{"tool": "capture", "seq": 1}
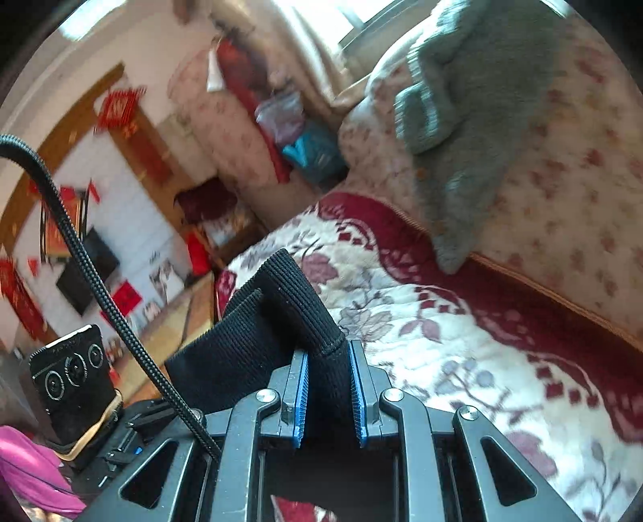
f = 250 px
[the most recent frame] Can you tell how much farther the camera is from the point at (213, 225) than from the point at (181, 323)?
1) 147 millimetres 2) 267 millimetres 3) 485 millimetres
2) 267 millimetres
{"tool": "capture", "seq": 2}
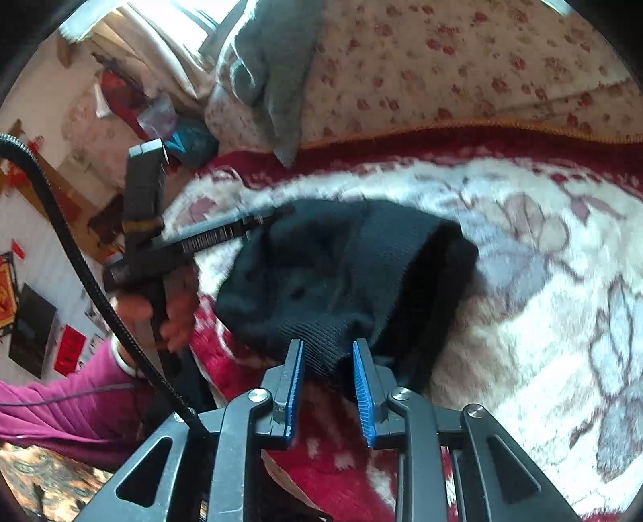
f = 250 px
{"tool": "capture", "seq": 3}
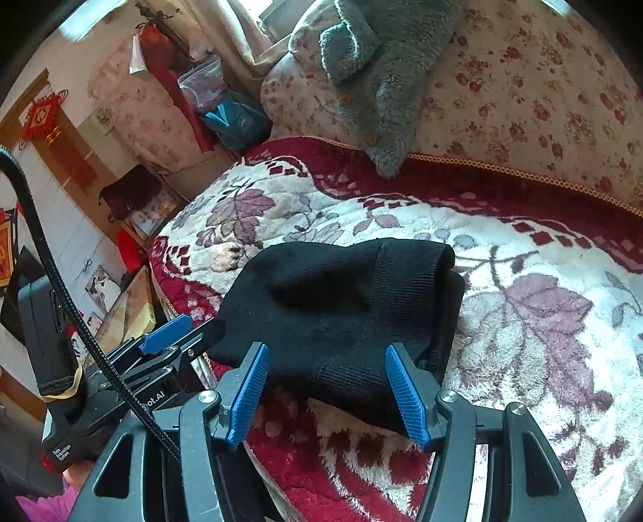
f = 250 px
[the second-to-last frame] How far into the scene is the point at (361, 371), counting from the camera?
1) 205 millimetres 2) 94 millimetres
2) 94 millimetres
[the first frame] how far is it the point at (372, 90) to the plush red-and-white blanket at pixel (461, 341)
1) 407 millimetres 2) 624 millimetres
2) 624 millimetres
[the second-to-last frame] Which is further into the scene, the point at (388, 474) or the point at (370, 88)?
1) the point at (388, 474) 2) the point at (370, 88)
2) the point at (370, 88)
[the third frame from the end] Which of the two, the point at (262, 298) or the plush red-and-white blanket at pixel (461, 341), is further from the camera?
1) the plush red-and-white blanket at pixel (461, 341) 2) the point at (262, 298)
1) the plush red-and-white blanket at pixel (461, 341)
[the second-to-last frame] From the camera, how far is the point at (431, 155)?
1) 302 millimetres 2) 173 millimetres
1) 302 millimetres
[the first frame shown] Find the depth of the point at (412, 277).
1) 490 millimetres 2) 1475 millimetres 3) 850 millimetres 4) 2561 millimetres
1) 490 millimetres
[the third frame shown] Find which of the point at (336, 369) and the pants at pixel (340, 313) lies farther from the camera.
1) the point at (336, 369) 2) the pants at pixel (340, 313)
2) the pants at pixel (340, 313)
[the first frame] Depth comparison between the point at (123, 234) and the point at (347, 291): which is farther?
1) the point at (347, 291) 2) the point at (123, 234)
2) the point at (123, 234)
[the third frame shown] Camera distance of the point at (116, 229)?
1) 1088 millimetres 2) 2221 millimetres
1) 1088 millimetres
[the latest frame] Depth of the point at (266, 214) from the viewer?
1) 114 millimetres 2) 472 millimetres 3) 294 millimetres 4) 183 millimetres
2) 472 millimetres
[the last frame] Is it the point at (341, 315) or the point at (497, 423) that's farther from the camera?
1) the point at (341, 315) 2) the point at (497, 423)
1) the point at (341, 315)
